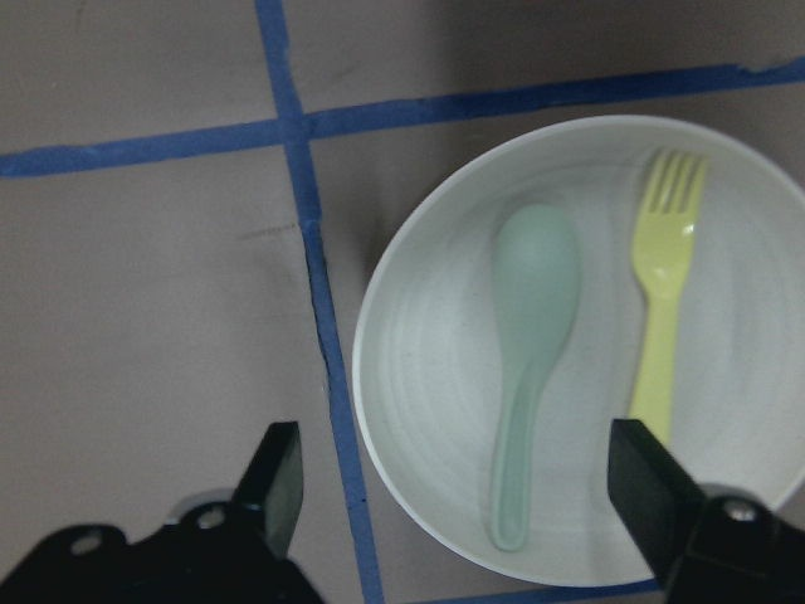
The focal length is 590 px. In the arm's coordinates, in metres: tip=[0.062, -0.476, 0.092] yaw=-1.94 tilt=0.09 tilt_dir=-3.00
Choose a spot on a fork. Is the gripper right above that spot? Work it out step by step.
Fork: pixel (660, 313)
Spot straight below the gripper: (435, 330)
Gap right in the image: about 0.091 m
Gap up in the image: about 0.008 m
Image right, in the arm's axes = (cos(yaw), sin(yaw)) = (cos(-1.94), sin(-1.94)) = (-0.361, -0.933)
Image up, in the arm's axes = (-sin(yaw), cos(yaw)) = (0.933, -0.361)
Move = gap right * image right + gap up * image up = 0.091 * (-0.361, -0.933) + 0.008 * (0.933, -0.361) = (-0.025, -0.088) m
Goal = tip + move = (0.062, -0.476) + (-0.025, -0.088) = (0.037, -0.564) m
Length of the move = sqrt((-0.025)^2 + (-0.088)^2) = 0.091 m
Lined up (within 0.02 m)? 0.091 >= 0.02, so no
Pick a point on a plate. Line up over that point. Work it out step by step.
Plate: pixel (428, 378)
Spot straight below the gripper: (435, 330)
Gap right in the image: about -0.003 m
Gap up in the image: about -0.022 m
Image right, in the arm's axes = (cos(yaw), sin(yaw)) = (cos(-1.94), sin(-1.94)) = (-0.361, -0.933)
Image up, in the arm's axes = (-sin(yaw), cos(yaw)) = (0.933, -0.361)
Move = gap right * image right + gap up * image up = -0.003 * (-0.361, -0.933) + (-0.022) * (0.933, -0.361) = (-0.019, 0.011) m
Goal = tip + move = (0.062, -0.476) + (-0.019, 0.011) = (0.043, -0.465) m
Length of the move = sqrt((-0.019)^2 + 0.011^2) = 0.022 m
Lined up before the move (within 0.02 m)? 0.022 >= 0.02, so no
